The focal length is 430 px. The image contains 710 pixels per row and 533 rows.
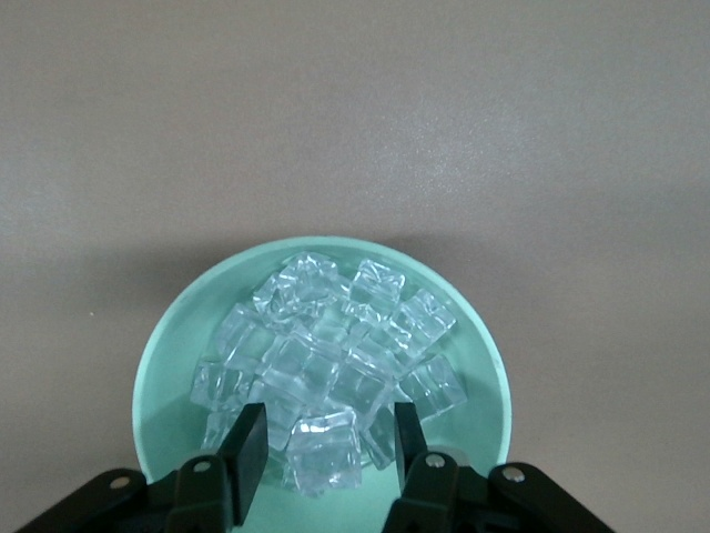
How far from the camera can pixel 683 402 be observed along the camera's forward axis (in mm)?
205

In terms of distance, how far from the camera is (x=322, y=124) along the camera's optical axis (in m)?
0.189

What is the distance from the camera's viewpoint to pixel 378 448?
0.177 meters

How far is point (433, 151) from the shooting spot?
190mm

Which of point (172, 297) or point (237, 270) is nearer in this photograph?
point (237, 270)

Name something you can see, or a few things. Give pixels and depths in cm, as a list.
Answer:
- green bowl (168,368): 16.3 cm
- ice (324,353): 17.5 cm

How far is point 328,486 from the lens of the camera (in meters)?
0.180

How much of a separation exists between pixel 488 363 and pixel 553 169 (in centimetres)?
9.7

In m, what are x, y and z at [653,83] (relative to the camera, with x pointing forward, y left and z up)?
(0.187, -0.130, 0.081)

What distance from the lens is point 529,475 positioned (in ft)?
0.344

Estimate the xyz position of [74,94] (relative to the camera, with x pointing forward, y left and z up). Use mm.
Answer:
(188, 125, 77)

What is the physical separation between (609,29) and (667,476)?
0.695ft

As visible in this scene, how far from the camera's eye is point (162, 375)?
16.1 cm

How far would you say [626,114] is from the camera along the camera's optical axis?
0.188 metres

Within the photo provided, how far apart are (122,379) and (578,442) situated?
0.222 metres

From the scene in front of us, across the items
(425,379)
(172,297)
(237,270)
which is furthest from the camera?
(172,297)

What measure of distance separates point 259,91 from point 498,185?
11.4cm
